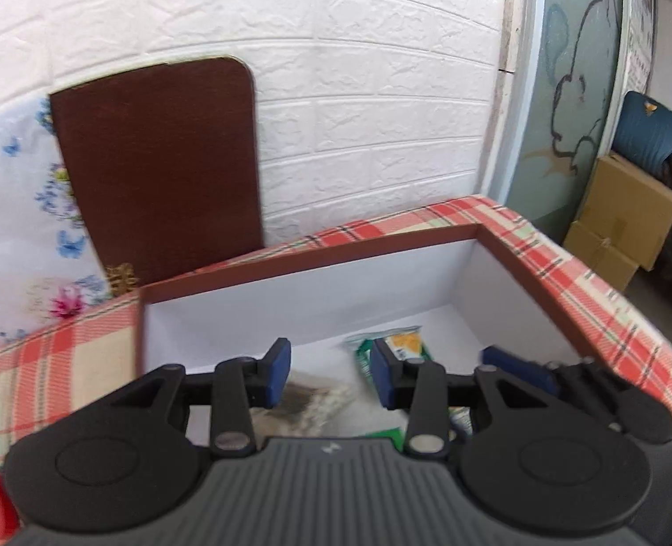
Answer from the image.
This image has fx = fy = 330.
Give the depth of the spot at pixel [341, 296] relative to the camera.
260 millimeters.
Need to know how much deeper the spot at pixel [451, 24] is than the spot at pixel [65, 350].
128 millimeters.
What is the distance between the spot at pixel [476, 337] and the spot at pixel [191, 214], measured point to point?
319 millimeters.
